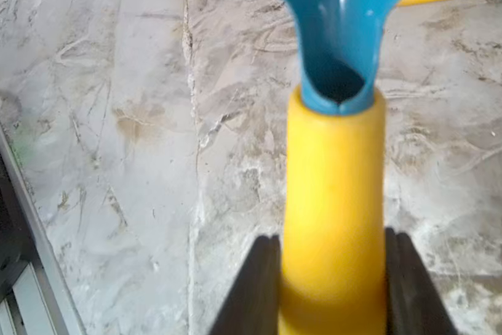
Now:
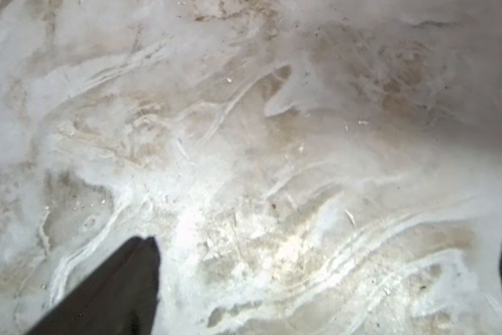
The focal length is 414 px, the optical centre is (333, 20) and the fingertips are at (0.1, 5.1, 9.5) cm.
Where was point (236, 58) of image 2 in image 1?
out of view
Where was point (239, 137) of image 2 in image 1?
[489, 182]
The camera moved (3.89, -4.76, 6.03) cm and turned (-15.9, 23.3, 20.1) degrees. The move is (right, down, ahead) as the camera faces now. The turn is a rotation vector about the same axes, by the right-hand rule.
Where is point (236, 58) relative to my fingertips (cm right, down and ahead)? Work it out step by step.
Same point in image 1: out of view, so can't triangulate
Depth ~ 17.6 cm
Right of the camera = (x - centre x) * depth / focal length = (236 - 333) * 17.6 / 414 = -4.1 cm
Down from the camera = (y - centre y) * depth / focal length = (58 - 20) * 17.6 / 414 = 1.6 cm
Offset = (right, down, depth) - fingertips = (-4.1, 1.6, 17.6) - (0.1, 5.1, 9.5) = (-4.2, -3.5, 8.1) cm
Would closing now pinch that exact spot? no
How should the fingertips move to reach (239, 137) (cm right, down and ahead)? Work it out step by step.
Same point in image 1: (489, 182)
Lens distortion: small
With the camera's turn undone = (489, 182) rotated by (15.9, -23.3, -20.1) degrees = (334, 26)
Parallax in y = 26 - 137 = -111 px
Pixels from centre = 26 - 20 = 6 px
Depth = (focal length * move down - pixels from centre * move ahead) / parallax = (414 * (-4.76) - 6 * 6.03) / (-111) = (-1970.64 - 36.18) / (-111) = -2006.82 / (-111) = 18.1 cm
Right of the camera ~ -4.1 cm
Down from the camera ~ 4.8 cm
Offset = (right, down, depth) - fingertips = (-4.1, 4.8, 18.1) - (0.1, 5.1, 9.5) = (-4.2, -0.3, 8.6) cm
Would closing now pinch that exact spot? no
